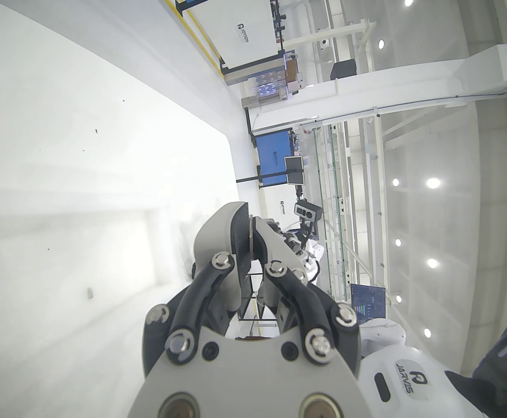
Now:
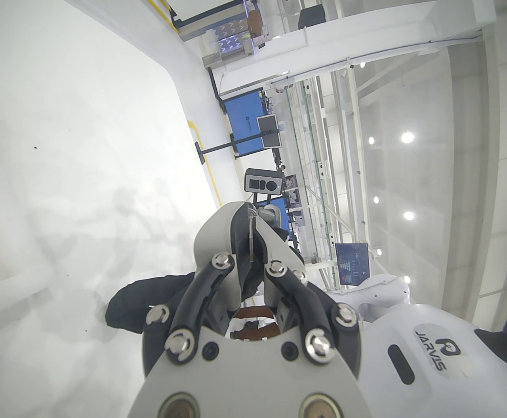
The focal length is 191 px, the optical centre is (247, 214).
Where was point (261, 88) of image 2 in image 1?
[291, 128]
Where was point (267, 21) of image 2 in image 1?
[302, 67]
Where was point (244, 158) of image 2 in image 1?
[268, 188]
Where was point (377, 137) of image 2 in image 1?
[401, 179]
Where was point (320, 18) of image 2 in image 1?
[351, 71]
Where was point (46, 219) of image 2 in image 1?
[165, 250]
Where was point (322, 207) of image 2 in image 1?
[340, 243]
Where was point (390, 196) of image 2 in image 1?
[413, 240]
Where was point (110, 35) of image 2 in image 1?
[196, 122]
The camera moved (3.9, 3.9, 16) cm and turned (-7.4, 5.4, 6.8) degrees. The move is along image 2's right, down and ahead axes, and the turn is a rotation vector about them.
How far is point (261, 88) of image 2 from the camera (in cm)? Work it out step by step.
Same point in image 1: (291, 128)
Lens distortion: small
Corrected for the turn = (291, 128) rotated by (7.4, -5.4, -6.8) degrees = (262, 94)
Shift in y = 94 − 88 = 6 px, too small to triangulate
Estimated depth ≈ 353.3 cm
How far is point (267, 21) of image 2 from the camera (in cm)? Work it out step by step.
Same point in image 1: (302, 67)
Lens distortion: too large to triangulate
Estimated depth ≈ 359.5 cm
